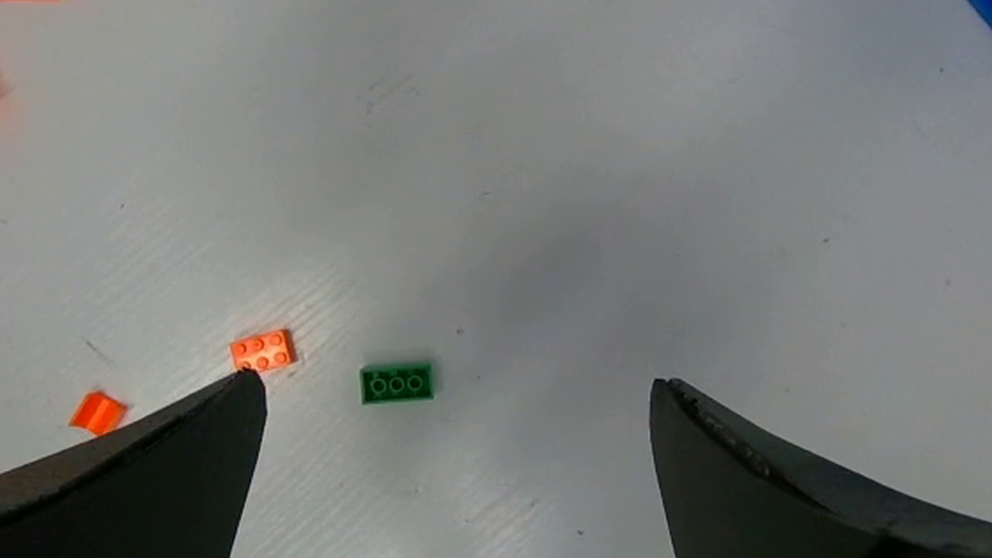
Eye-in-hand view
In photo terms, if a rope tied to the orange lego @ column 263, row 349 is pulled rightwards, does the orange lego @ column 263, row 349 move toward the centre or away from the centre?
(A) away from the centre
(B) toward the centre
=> (B)
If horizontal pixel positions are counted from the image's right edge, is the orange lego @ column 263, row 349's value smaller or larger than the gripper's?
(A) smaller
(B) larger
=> (B)
